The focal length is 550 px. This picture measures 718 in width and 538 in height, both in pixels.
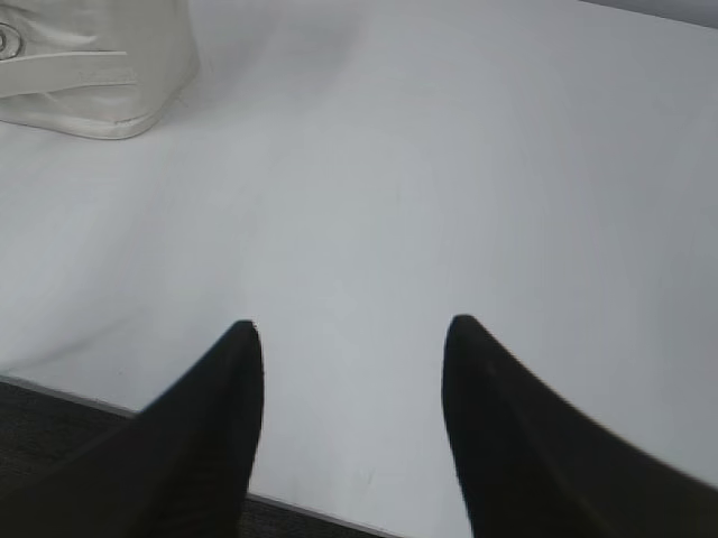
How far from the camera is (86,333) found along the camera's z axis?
361 mm

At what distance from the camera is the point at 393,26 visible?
488mm

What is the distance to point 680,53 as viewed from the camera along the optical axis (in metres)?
0.47

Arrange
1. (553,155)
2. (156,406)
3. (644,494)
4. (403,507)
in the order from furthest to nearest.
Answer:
(553,155) → (403,507) → (156,406) → (644,494)

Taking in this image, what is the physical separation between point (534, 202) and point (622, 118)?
4.35 inches

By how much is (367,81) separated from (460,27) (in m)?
0.10

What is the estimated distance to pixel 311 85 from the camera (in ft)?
1.50

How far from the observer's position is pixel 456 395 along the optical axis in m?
0.11

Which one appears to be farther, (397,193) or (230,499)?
(397,193)

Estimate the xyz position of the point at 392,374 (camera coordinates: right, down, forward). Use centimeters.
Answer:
(1.9, 7.9, 34.6)

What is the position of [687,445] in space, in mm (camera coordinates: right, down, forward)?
(192, 116, 326)

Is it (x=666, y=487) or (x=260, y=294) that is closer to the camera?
(x=666, y=487)

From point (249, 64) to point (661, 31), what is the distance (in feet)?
1.17

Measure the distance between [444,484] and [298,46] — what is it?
36.4 centimetres

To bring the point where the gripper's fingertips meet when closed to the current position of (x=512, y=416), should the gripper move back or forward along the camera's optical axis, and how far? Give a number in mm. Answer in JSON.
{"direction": "back", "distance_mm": 41}

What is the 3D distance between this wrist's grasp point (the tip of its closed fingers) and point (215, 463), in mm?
43

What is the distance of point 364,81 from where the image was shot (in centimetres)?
45.9

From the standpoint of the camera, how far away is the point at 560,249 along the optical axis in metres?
0.39

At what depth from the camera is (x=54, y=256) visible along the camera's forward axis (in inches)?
15.27

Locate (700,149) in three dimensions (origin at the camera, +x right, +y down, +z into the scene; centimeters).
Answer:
(25.8, -7.5, 42.3)

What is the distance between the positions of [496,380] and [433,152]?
1.146 ft

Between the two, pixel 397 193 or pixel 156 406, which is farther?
pixel 397 193

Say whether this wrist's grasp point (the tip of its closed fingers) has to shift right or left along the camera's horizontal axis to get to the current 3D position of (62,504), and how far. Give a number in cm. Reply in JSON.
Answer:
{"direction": "left", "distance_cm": 3.1}

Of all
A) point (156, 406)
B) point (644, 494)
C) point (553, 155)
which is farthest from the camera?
point (553, 155)

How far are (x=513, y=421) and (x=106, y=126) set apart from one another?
0.43 meters

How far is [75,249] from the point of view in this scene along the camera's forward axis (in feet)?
1.28

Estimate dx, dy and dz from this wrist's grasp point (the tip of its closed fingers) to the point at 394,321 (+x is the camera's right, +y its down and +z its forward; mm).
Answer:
(23, 22, 241)
